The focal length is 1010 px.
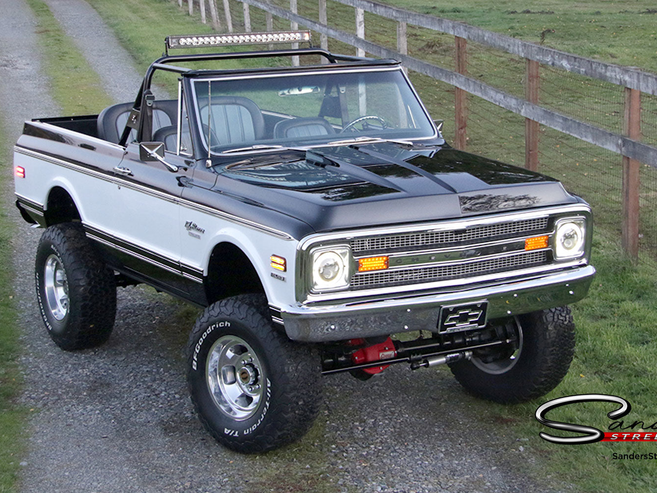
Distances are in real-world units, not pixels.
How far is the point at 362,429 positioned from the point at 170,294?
1.47 metres

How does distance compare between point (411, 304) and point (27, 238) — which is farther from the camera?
point (27, 238)

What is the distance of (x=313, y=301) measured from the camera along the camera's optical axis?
4691 millimetres

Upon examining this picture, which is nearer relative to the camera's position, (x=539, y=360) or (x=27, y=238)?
(x=539, y=360)

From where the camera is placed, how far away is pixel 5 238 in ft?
30.7

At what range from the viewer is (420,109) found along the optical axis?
6447 mm

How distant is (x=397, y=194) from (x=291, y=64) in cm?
1325

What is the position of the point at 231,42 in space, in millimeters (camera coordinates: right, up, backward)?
(-636, 1335, -6589)

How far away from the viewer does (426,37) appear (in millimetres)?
19924

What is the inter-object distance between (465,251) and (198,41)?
2531mm

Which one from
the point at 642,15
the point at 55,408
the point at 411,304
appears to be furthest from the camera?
the point at 642,15

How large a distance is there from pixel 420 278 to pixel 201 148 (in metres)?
1.56

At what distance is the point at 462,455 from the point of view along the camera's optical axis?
5174 millimetres

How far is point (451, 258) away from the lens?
4.98 meters

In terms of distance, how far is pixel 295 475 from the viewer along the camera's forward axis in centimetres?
496

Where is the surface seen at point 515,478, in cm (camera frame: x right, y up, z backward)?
(91, -113, -490)

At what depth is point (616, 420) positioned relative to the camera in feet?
17.9

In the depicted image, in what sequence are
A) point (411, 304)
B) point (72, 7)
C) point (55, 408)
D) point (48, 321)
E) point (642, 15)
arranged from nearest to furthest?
point (411, 304) → point (55, 408) → point (48, 321) → point (642, 15) → point (72, 7)

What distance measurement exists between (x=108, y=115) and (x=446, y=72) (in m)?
4.40

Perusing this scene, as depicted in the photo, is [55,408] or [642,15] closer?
[55,408]

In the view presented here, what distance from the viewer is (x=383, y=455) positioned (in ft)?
17.0

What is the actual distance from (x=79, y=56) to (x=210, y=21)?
3.98 meters

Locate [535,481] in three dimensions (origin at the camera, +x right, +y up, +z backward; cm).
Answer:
(100, -113, -487)
